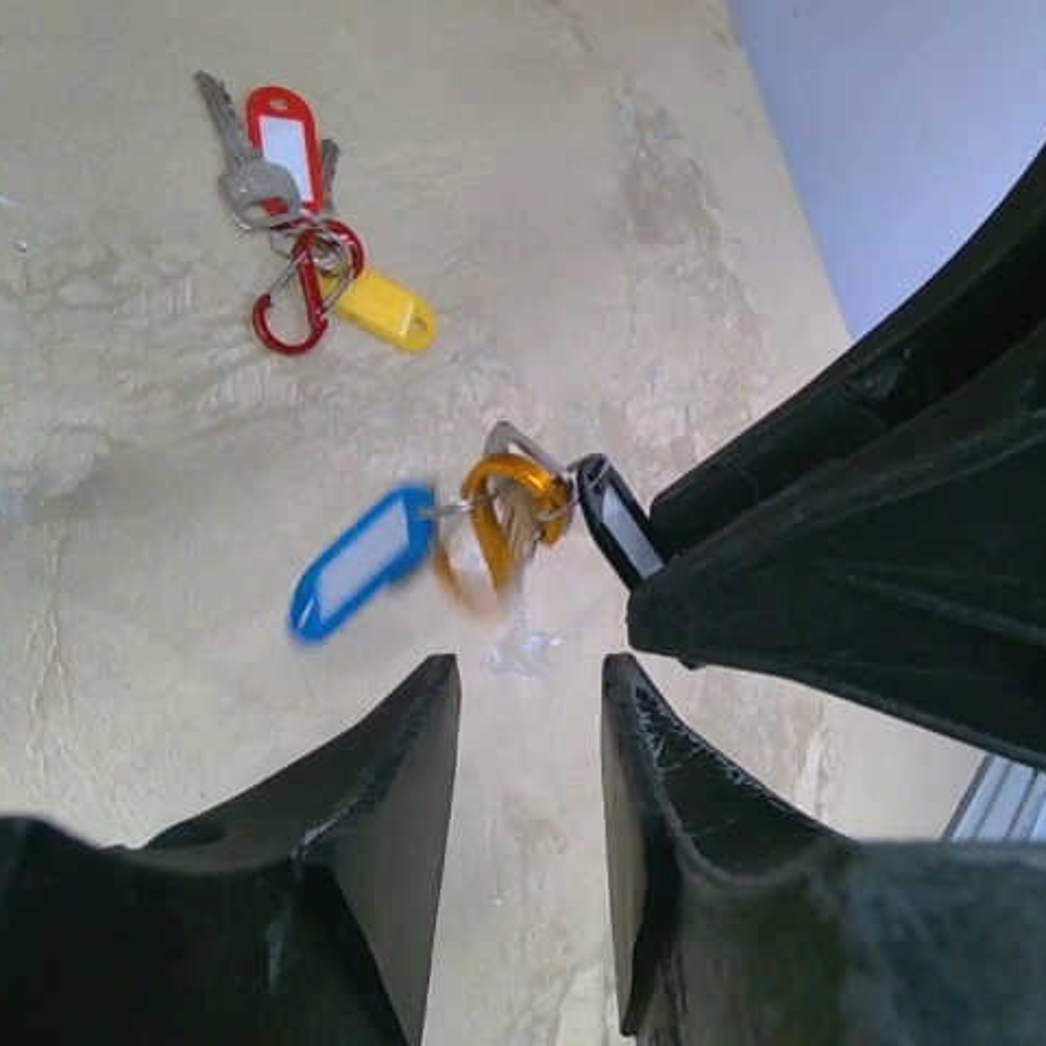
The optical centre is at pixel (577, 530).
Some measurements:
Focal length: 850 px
Determine the vector, in m, from the camera's origin to the red clip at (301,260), with components along x right, y down, z forward. -> (-0.090, -0.088, 0.276)
